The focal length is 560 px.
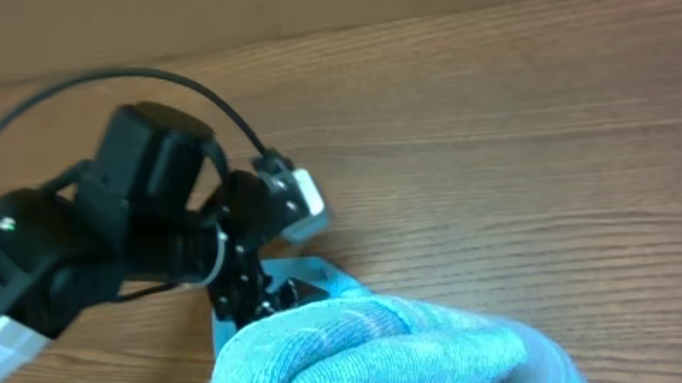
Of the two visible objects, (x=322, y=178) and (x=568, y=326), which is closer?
(x=568, y=326)

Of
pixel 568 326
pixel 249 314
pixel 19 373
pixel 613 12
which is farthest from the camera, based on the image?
pixel 613 12

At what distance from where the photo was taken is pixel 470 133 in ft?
1.97

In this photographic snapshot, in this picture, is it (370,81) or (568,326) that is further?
(370,81)

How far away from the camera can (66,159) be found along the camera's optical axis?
68.4 cm

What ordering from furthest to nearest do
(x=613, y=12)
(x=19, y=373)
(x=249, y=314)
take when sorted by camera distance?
(x=613, y=12) > (x=19, y=373) > (x=249, y=314)

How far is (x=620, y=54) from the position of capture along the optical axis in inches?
23.93

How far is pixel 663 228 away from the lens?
530mm

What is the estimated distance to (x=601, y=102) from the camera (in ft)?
1.93

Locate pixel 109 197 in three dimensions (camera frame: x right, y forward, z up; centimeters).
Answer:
(-14.9, 34.6, -0.4)

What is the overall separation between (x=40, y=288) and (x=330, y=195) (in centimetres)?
33.8

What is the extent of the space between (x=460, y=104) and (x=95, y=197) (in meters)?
0.40

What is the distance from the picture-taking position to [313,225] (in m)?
0.43

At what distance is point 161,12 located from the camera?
0.64 m

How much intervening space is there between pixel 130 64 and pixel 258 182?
1.311ft

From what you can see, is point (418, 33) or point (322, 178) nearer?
point (322, 178)

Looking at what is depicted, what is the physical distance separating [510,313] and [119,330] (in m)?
0.40

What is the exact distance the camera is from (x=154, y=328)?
0.57 metres

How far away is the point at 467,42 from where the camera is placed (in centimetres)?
64.6

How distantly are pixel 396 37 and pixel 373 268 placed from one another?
0.28 meters

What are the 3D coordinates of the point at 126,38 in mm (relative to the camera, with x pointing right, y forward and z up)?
(-267, 679, 191)

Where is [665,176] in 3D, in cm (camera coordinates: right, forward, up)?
(29.1, 54.9, 1.2)

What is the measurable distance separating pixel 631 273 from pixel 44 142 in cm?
68.4
